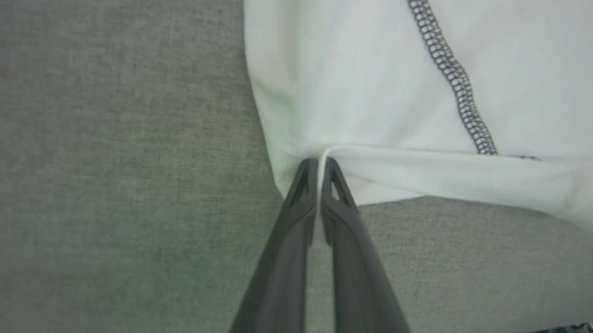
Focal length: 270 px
- true distance the surface at (x=535, y=127) to the surface at (x=562, y=103): 0.9 in.
- depth of the surface at (x=558, y=59): 5.3 in.
- deeper of the surface at (x=562, y=103) and the surface at (x=19, y=2): The surface at (x=562, y=103).
- foreground pick, the surface at (x=13, y=113) vs the surface at (x=573, y=40): The surface at (x=13, y=113).
- the surface at (x=183, y=258) or the surface at (x=535, y=127) farther away: The surface at (x=535, y=127).
- measured distance the surface at (x=13, y=113) to the surface at (x=573, y=40): 10.2 in.
